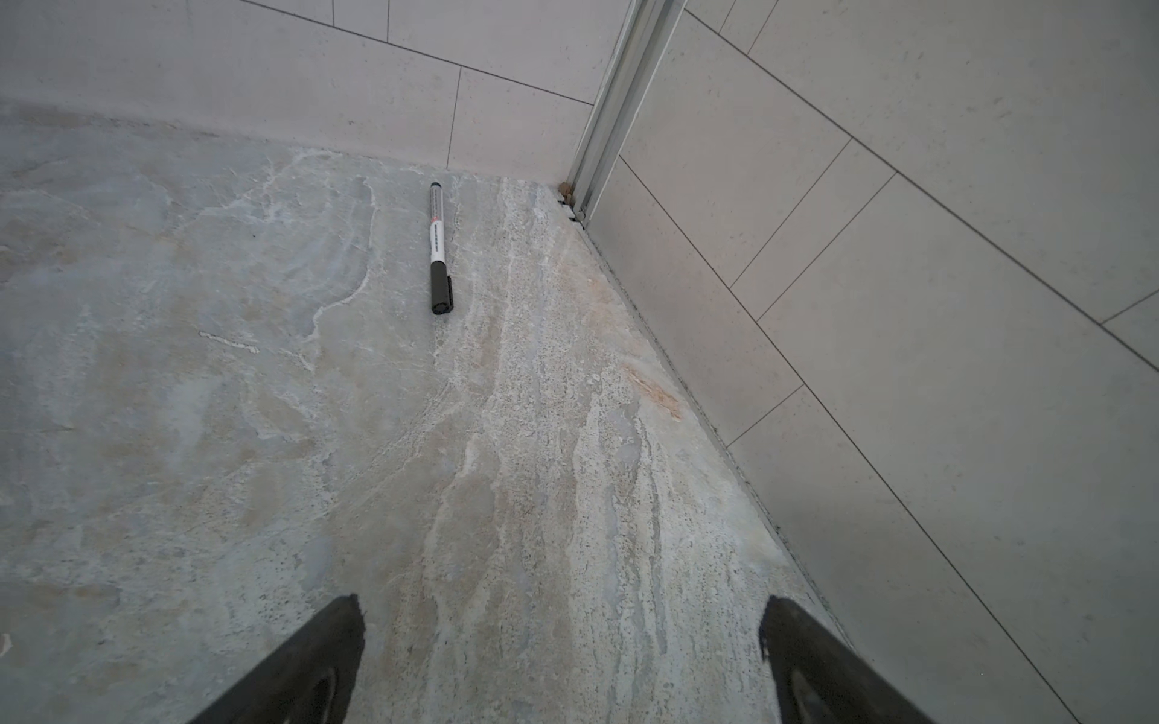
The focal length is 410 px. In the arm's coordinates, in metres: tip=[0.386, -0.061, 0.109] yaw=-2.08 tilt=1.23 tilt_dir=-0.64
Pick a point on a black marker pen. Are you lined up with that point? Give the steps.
Black marker pen: at (440, 282)
Spot straight below the gripper: (478, 681)
Gap right in the picture ≈ -0.056 m
Gap up in the picture ≈ 0.208 m
Picture right, in the arm's axes = (cos(yaw), sin(yaw)) = (cos(-2.08), sin(-2.08)) = (-0.487, -0.873)
Picture up, in the arm's axes = (-sin(yaw), cos(yaw)) = (0.873, -0.487)
Move = gap right × picture right + gap up × picture up = -0.056 × (-0.487, -0.873) + 0.208 × (0.873, -0.487) = (0.209, -0.052) m
Target = tip + move = (0.386, -0.061) + (0.209, -0.052) = (0.595, -0.113) m
Distance to move = √(0.209² + (-0.052)²) = 0.215 m
Lined up (within 0.02 m)? 0.215 ≥ 0.02, so no
